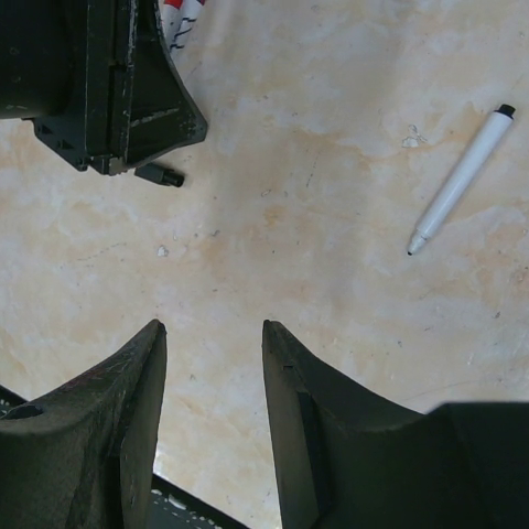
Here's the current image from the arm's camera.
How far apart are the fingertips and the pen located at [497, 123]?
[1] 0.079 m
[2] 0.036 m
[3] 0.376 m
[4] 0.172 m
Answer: 4
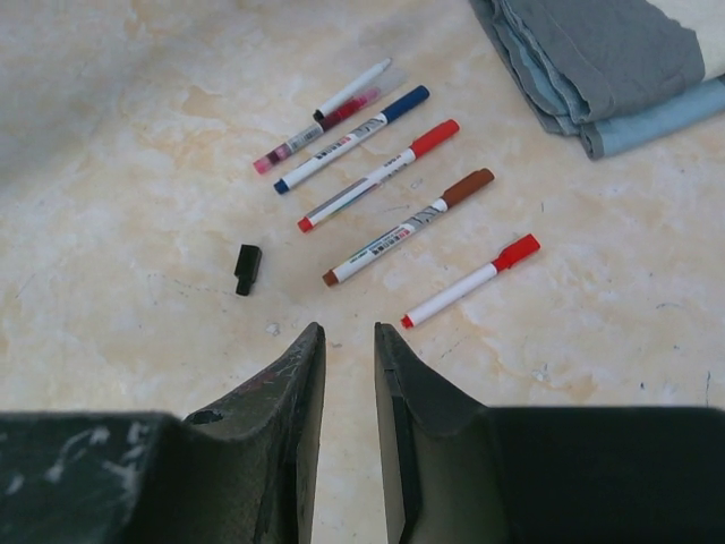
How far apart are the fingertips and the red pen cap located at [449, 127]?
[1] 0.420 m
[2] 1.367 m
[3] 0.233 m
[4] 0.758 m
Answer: 3
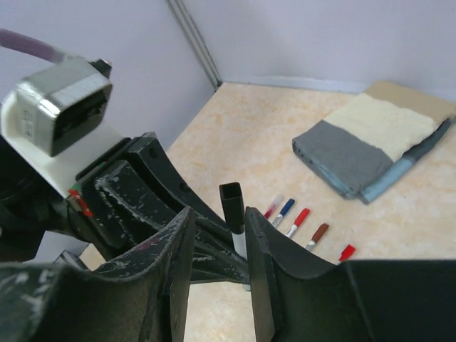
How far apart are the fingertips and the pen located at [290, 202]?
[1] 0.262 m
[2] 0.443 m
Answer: 2
